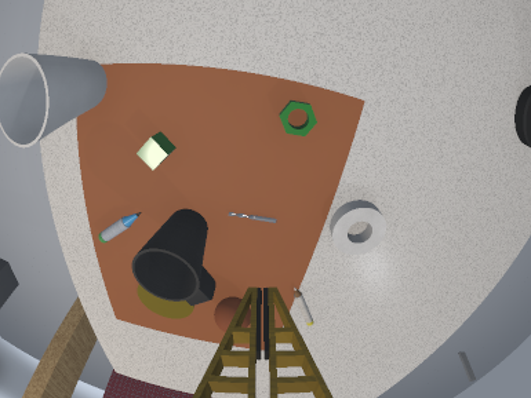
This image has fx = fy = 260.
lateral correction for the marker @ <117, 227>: 19.3 cm left
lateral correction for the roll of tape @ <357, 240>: 11.9 cm right
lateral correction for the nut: 3.5 cm right
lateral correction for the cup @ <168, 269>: 11.1 cm left
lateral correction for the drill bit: 1.1 cm left
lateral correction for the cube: 10.8 cm left
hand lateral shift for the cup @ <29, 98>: 24.1 cm left
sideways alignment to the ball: 4.8 cm left
